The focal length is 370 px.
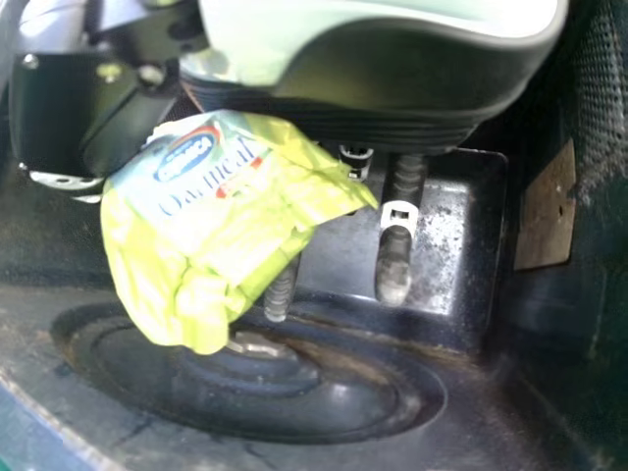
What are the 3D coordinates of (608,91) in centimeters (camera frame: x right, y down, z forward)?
(10.2, -5.3, 11.1)

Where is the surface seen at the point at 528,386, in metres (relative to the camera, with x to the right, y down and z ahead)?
(0.101, 0.084, 0.172)

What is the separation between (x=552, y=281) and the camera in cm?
17.0

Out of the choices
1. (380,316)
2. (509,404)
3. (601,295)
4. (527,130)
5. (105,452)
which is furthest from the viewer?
(380,316)

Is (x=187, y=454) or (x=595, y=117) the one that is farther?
(x=595, y=117)

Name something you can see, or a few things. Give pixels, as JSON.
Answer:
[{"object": "round plate", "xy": [339, 397]}]

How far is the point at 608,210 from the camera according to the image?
0.113 metres

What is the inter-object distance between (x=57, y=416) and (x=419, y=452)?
127 millimetres

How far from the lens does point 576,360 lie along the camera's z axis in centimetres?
12.3

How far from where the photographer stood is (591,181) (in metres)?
0.131

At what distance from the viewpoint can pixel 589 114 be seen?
0.439 feet

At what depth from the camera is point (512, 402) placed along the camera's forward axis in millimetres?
181

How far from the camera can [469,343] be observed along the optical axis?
1.076 ft

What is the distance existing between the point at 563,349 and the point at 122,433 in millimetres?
172

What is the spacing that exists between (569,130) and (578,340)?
0.339ft

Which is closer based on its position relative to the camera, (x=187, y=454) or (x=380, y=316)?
(x=187, y=454)

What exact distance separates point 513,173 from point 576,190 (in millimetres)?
158

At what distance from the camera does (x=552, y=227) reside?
7.12 inches
